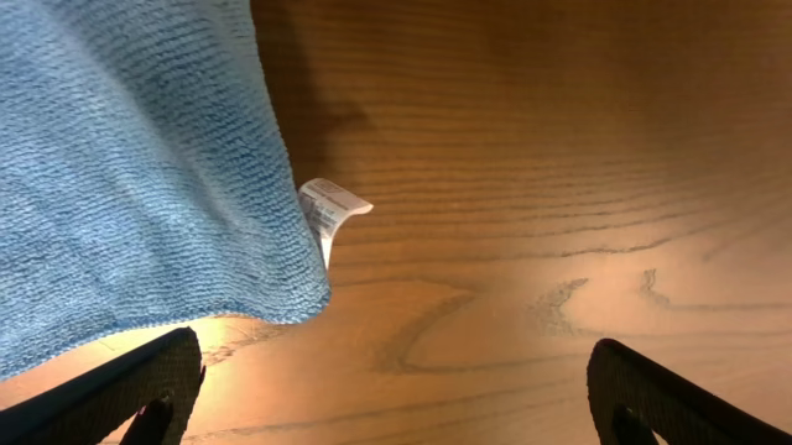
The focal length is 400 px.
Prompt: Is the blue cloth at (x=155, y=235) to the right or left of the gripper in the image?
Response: left

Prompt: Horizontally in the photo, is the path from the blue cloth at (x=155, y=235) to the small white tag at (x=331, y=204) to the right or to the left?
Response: right

